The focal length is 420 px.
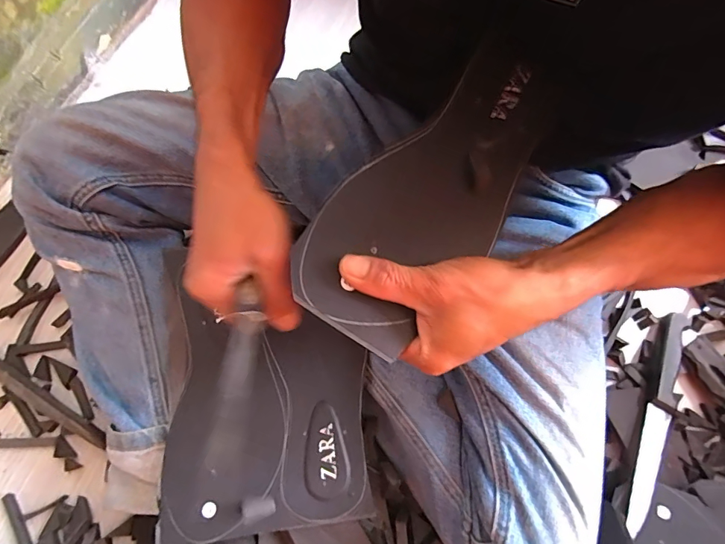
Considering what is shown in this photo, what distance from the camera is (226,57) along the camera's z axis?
0.965 ft

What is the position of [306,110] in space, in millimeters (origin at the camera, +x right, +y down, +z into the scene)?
(-56, -162, 421)

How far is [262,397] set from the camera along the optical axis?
15.05 inches

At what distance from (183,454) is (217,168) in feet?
0.81

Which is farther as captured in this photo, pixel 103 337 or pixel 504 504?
pixel 103 337

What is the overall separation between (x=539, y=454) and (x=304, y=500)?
196 mm

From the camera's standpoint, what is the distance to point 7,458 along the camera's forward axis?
0.44 meters

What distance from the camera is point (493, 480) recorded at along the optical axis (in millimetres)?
307

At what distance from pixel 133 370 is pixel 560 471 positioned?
36.8cm

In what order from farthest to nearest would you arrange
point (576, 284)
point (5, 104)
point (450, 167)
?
point (5, 104)
point (450, 167)
point (576, 284)

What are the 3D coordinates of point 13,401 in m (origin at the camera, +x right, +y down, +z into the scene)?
(-0.385, 0.144, 0.467)

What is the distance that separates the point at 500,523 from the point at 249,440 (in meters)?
0.21

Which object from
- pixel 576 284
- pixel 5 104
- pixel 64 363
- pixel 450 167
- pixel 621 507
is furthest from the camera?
pixel 5 104

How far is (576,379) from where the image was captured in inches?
13.34

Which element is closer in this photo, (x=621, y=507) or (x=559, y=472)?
(x=559, y=472)

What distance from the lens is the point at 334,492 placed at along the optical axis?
35.6 centimetres

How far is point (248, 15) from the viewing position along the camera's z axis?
0.31 m

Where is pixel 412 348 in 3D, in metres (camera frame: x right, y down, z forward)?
(0.030, 0.046, 0.247)

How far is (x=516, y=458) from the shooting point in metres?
0.31

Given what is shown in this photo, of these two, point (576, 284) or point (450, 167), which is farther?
point (450, 167)

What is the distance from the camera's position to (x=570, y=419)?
0.32 meters

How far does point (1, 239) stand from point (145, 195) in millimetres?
282

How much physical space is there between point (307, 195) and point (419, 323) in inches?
8.63
